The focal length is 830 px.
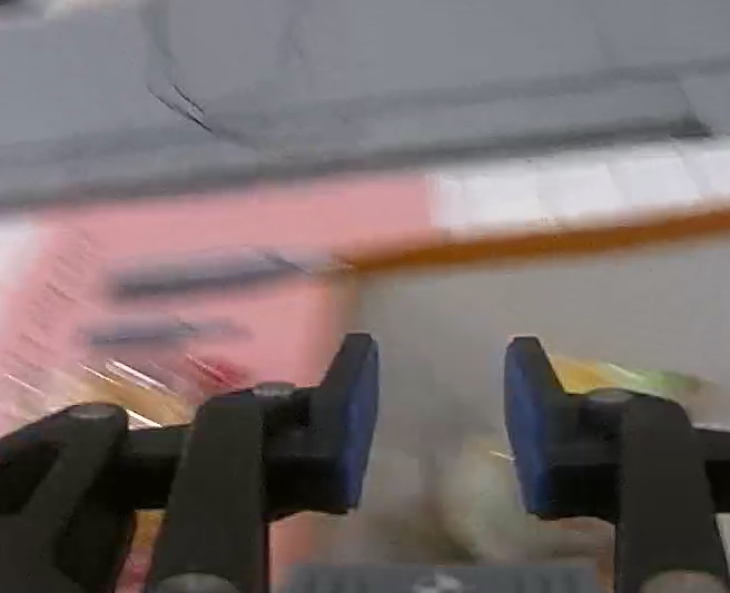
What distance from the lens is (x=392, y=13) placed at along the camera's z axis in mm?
1388

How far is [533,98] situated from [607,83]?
140 millimetres

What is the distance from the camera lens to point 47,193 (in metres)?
1.525

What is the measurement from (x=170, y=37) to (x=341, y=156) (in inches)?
15.27

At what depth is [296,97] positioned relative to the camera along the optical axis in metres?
1.497

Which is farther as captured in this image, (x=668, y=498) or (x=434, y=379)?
(x=434, y=379)

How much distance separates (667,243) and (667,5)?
49.08 inches

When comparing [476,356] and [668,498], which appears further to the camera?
[476,356]

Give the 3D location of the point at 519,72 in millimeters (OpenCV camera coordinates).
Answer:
(275, -398, 1438)

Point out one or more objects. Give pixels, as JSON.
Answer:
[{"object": "packets", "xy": [511, 477]}]

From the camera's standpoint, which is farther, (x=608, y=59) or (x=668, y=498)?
(x=608, y=59)

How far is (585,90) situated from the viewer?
144.9cm

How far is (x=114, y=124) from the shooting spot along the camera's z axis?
61.13 inches

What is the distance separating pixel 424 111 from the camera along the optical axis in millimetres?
1495

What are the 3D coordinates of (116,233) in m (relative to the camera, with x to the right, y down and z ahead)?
(-0.168, -0.039, 0.547)

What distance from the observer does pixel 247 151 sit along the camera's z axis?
1494 mm

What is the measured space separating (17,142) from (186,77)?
0.413 m

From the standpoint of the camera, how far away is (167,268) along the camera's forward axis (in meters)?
0.501
